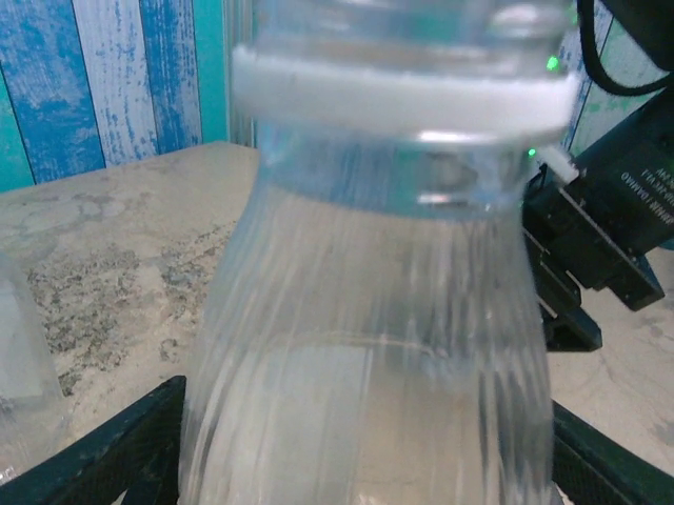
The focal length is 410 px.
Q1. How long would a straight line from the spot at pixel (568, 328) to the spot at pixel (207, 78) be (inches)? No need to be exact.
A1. approx 28 in

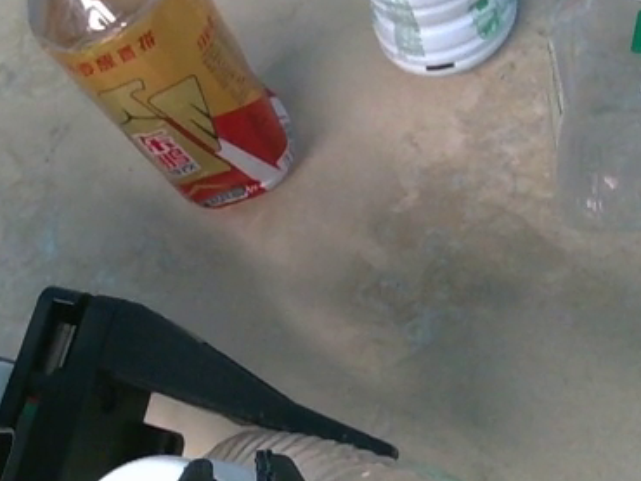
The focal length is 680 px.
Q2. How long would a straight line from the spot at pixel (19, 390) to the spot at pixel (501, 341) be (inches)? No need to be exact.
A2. approx 8 in

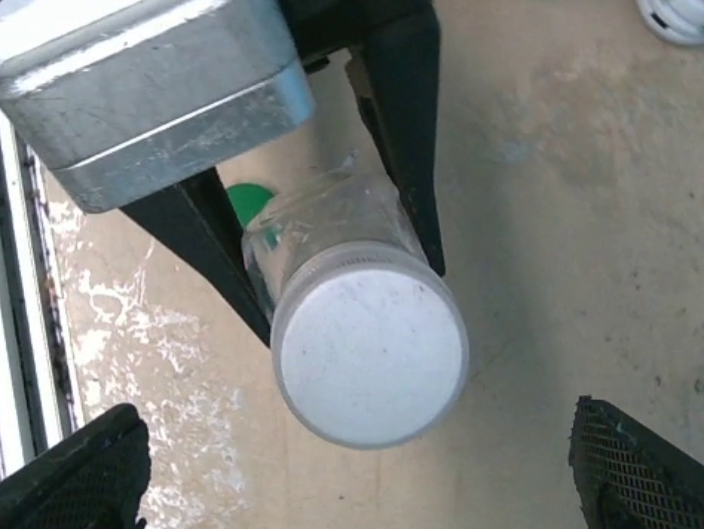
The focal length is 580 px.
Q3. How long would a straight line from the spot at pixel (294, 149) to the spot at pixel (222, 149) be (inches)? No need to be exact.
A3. approx 9 in

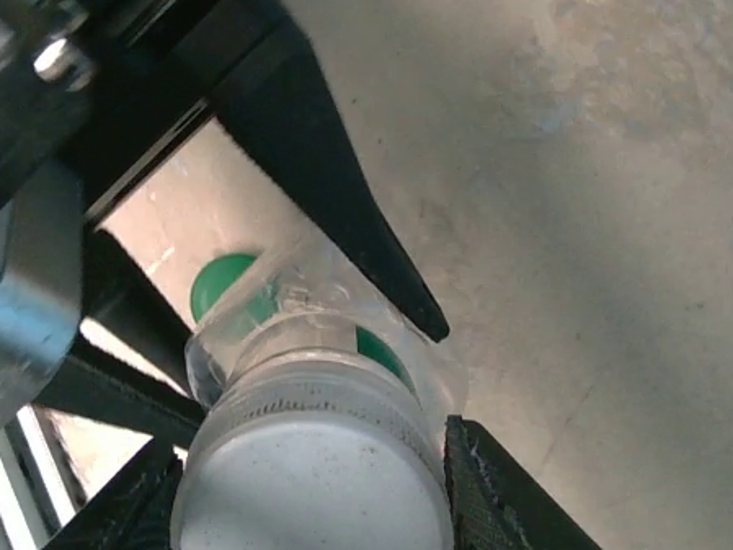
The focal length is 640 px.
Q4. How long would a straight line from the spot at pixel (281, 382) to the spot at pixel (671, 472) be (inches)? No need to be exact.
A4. approx 10 in

